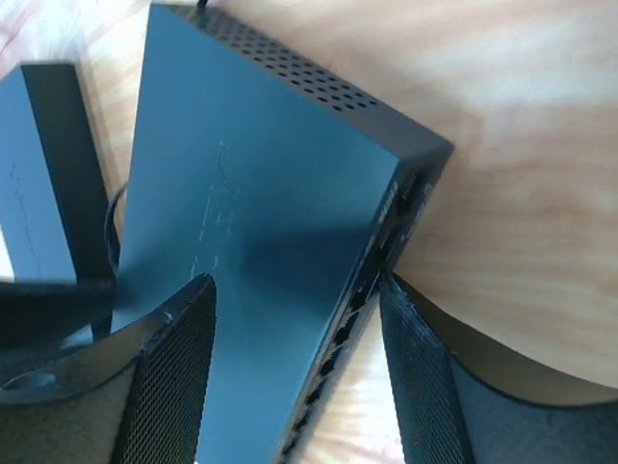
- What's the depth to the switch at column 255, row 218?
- Close to 5.6 in.
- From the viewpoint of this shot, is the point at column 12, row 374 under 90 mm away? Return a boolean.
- False
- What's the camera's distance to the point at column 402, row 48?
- Approximately 5.1 in.
